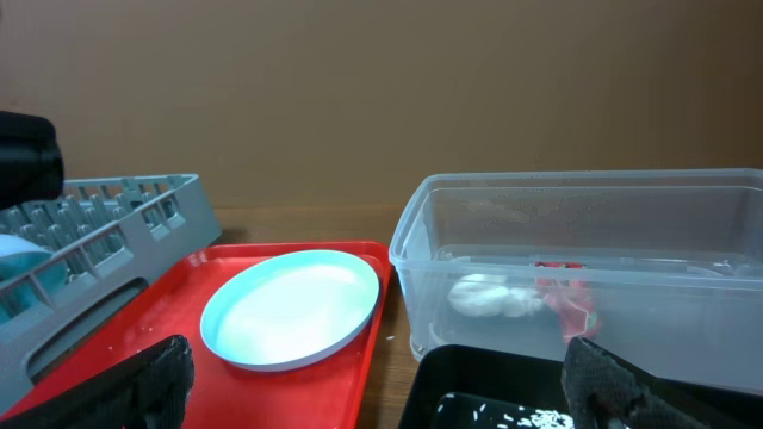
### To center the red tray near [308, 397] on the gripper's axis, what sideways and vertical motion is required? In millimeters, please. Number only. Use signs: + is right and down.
-57, 191

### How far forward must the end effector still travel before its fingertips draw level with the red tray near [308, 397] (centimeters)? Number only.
14.7

